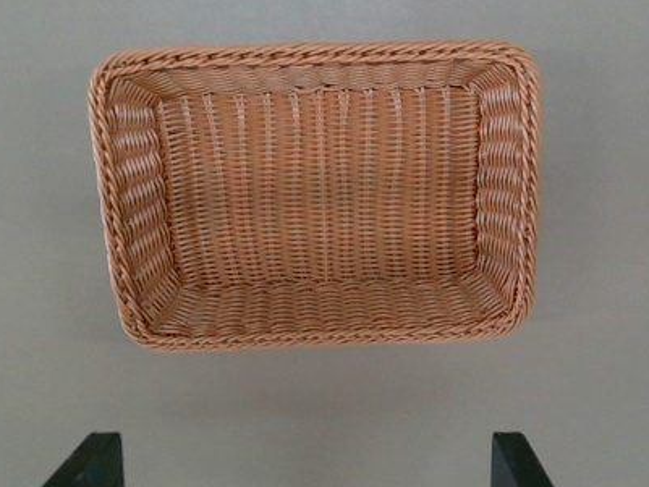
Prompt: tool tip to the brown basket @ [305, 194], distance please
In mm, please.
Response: about 393 mm

